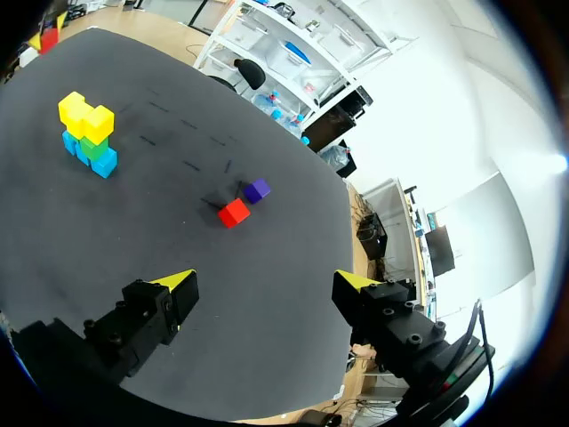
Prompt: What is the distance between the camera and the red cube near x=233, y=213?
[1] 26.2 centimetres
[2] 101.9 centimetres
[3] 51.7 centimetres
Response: [1]

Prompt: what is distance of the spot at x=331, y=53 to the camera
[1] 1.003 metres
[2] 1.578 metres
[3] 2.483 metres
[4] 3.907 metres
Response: [1]

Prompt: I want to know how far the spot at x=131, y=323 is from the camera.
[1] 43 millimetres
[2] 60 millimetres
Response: [1]

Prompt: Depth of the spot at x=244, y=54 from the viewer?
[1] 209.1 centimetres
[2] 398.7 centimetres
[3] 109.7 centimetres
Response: [3]

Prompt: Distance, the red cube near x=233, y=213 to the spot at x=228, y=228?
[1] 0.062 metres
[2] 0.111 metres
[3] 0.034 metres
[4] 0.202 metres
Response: [3]

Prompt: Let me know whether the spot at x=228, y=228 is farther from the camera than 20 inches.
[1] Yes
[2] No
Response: [2]

